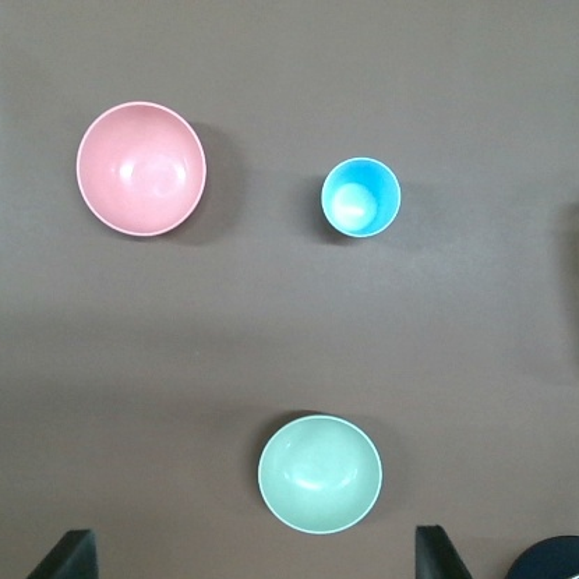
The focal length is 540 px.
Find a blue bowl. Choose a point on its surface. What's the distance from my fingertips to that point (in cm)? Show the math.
Where the fingertips would meet: pixel (258, 533), depth ≈ 16.4 cm
Blue bowl: pixel (360, 191), depth ≈ 58.6 cm
Forward = object depth - fingertip depth = 58.6 - 16.4 = 42.2 cm
Right of the fingertips ≈ 8.4 cm
Down from the fingertips ≈ -21.7 cm
Total distance = √(forward² + right² + down²) = √(42.2² + 8.4² + (-21.7)²) = 48.2 cm
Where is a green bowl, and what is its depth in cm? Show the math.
Pixel: (320, 463)
Edges: (278, 433), (362, 517)
Apparent size = √((362 - 278)² + (517 - 433)²) = 119 px
Real size ≈ 13.4 cm
Distance = focal length · real size / apparent size = 540 · 13.4 / 119 = 60.8 cm
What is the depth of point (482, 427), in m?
0.626
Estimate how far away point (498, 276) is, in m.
0.604
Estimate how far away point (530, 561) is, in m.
0.622
